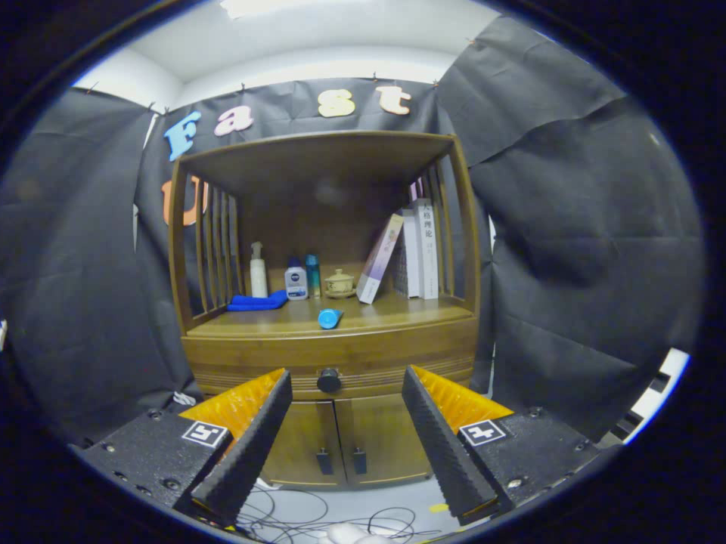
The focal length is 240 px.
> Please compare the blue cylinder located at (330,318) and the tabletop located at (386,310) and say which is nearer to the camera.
blue cylinder
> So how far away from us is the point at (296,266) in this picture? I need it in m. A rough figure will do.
0.67
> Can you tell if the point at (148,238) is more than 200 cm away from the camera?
Nope.
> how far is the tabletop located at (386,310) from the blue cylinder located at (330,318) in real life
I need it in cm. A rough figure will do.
14
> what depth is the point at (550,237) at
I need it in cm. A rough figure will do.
68
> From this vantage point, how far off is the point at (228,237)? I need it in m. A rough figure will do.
0.59
